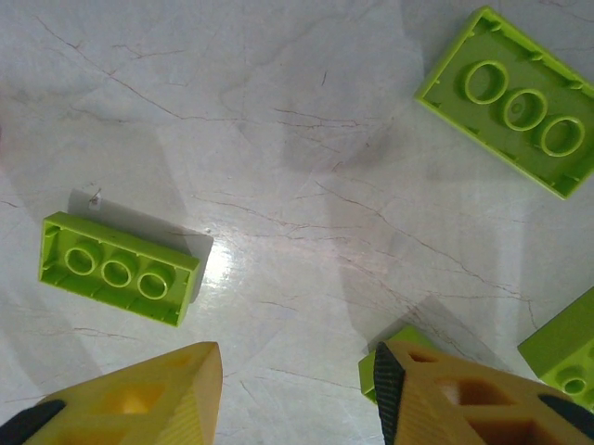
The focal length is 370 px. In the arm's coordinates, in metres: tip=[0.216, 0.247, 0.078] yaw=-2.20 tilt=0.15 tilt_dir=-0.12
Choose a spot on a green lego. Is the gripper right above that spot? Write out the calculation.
Green lego: pixel (558, 351)
Spot straight below the gripper: (308, 254)
Offset right in the image ~ 0.103 m
Offset up in the image ~ -0.035 m
Image right, in the arm's axes = (cos(yaw), sin(yaw)) = (cos(-2.20), sin(-2.20)) = (-0.589, -0.808)
Image up, in the arm's axes = (-sin(yaw), cos(yaw)) = (0.808, -0.589)
Move = offset right * image right + offset up * image up = 0.103 * (-0.589, -0.808) + (-0.035) * (0.808, -0.589) = (-0.089, -0.063) m
New position = tip + move = (0.216, 0.247) + (-0.089, -0.063) = (0.127, 0.184) m
Length of the move = sqrt((-0.089)**2 + (-0.063)**2) = 0.109 m
Lined up (within 0.02 m)? 0.109 >= 0.02, so no
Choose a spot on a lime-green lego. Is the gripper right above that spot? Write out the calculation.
Lime-green lego: pixel (497, 85)
Spot straight below the gripper: (308, 254)
Offset right in the image ~ 0.063 m
Offset up in the image ~ 0.067 m
Image right, in the arm's axes = (cos(yaw), sin(yaw)) = (cos(-2.20), sin(-2.20)) = (-0.589, -0.808)
Image up, in the arm's axes = (-sin(yaw), cos(yaw)) = (0.808, -0.589)
Move = offset right * image right + offset up * image up = 0.063 * (-0.589, -0.808) + 0.067 * (0.808, -0.589) = (0.017, -0.090) m
New position = tip + move = (0.216, 0.247) + (0.017, -0.090) = (0.233, 0.157) m
Length of the move = sqrt(0.017**2 + (-0.090)**2) = 0.092 m
Lined up (within 0.02 m)? 0.092 >= 0.02, so no
